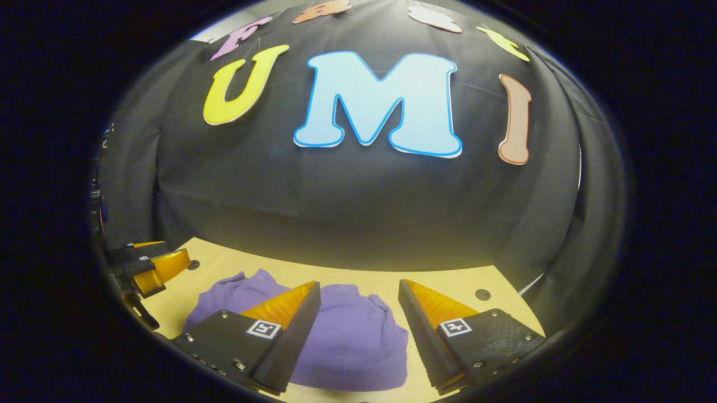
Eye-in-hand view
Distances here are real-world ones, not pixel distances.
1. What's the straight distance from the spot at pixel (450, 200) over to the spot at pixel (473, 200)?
7 centimetres.
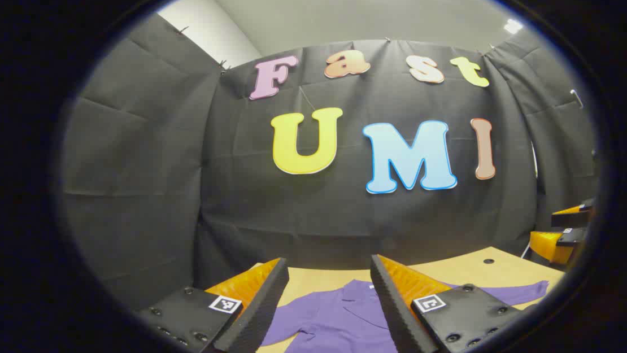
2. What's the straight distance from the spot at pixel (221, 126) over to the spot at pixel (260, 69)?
55 centimetres.
